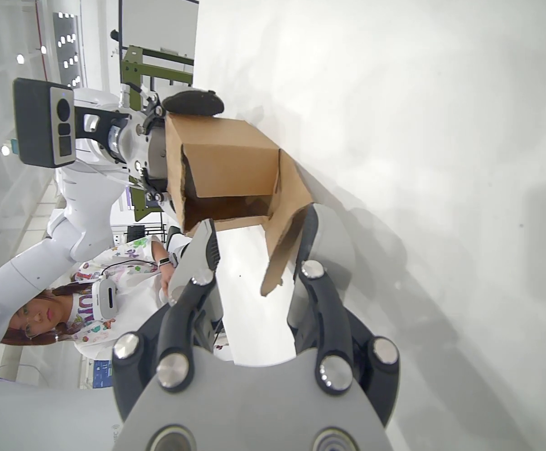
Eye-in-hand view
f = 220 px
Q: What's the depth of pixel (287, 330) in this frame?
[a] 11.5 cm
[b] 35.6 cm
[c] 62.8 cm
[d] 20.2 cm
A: [d]
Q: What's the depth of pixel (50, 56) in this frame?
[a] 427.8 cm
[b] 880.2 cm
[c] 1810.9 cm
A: [a]
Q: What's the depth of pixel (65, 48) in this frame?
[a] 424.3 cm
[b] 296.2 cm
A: [a]
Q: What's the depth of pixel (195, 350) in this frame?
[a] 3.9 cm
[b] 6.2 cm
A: [b]
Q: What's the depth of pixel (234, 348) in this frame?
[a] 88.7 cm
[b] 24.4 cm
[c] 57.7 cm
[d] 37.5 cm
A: [d]
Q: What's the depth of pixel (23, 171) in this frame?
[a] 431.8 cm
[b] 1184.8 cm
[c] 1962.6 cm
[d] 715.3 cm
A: [a]
